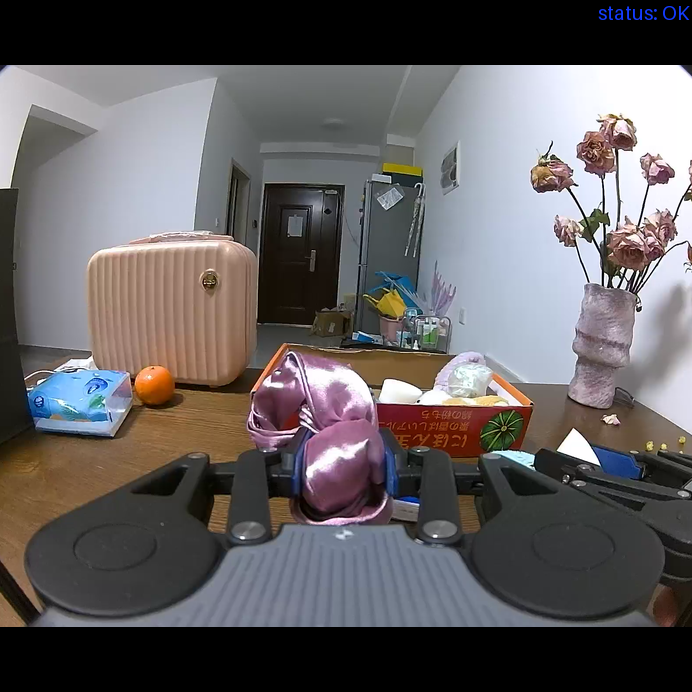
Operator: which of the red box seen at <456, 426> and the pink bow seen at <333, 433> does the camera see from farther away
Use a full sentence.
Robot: When the red box seen at <456, 426> and the pink bow seen at <333, 433> are compared by camera distance, the farther is the red box.
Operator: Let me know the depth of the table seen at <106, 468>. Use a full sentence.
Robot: Judging by eye, the table seen at <106, 468> is 0.9 feet from the camera.
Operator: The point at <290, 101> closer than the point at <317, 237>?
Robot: Yes
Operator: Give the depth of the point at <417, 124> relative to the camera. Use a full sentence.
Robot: The image puts the point at <417, 124> at a depth of 9.3 feet.
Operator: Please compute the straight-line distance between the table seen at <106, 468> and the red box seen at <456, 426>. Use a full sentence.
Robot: The distance from the table seen at <106, 468> to the red box seen at <456, 426> is 1.3 feet.
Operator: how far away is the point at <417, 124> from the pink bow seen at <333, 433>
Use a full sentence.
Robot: A string stretched from the pink bow seen at <333, 433> to the point at <417, 124> would measure 12.2 feet.
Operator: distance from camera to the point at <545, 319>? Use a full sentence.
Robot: From the viewpoint of this photo, the point at <545, 319> is 3.5 feet away.
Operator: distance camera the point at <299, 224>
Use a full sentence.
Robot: The point at <299, 224> has a depth from the camera of 14.9 feet.
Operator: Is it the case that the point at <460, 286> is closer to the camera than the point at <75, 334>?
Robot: Yes
